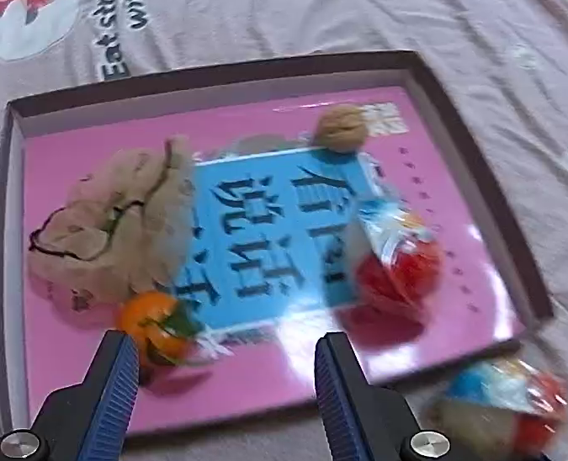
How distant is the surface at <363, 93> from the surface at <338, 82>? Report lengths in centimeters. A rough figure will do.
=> 2cm
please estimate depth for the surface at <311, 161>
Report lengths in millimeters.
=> 342mm
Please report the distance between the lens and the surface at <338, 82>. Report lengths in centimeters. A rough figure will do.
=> 37cm
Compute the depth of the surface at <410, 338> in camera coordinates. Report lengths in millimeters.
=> 285mm
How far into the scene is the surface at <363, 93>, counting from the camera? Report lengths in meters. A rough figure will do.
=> 0.38m
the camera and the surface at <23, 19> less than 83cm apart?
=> yep
